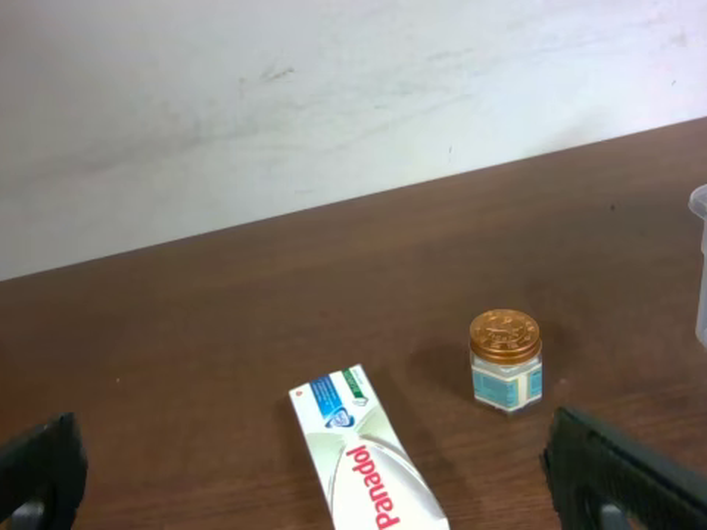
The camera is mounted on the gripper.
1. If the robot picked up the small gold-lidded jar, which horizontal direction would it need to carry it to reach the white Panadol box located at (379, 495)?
left
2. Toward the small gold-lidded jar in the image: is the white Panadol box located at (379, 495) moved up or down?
up
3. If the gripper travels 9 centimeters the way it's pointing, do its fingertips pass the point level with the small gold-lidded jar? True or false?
false
